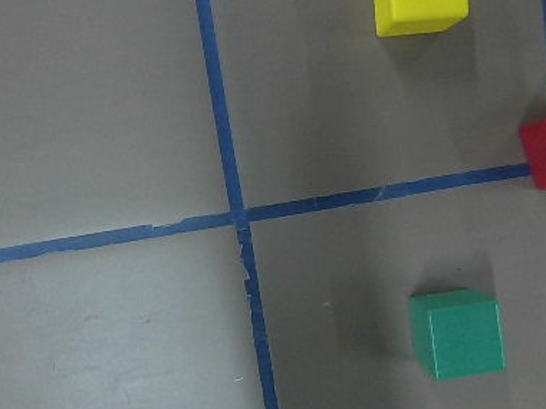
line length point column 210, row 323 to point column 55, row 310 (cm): 11
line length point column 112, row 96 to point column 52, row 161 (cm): 6
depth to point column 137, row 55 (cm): 47
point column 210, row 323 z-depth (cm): 48
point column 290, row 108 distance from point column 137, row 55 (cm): 11
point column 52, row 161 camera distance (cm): 47
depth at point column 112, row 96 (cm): 47
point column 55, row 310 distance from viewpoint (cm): 47
